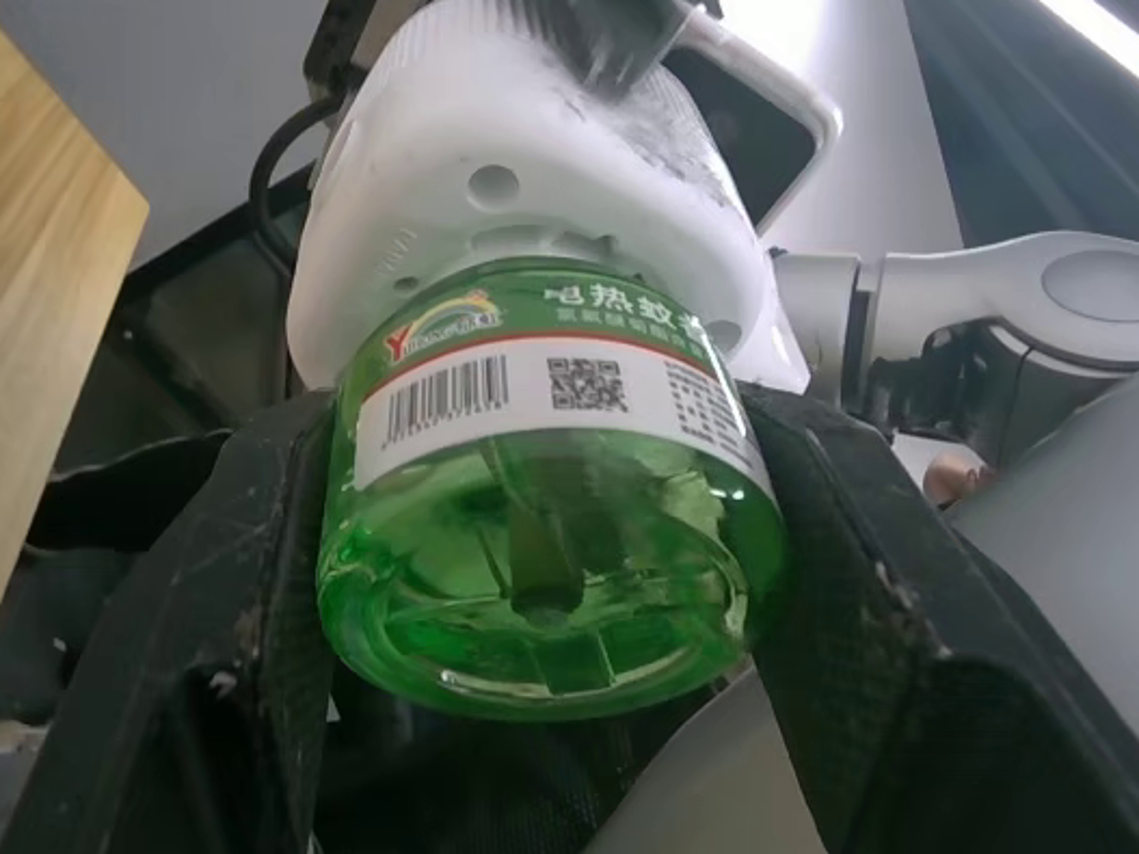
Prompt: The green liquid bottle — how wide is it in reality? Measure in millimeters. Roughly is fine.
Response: About 38mm.

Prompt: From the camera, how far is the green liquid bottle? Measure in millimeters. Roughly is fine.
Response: About 68mm.

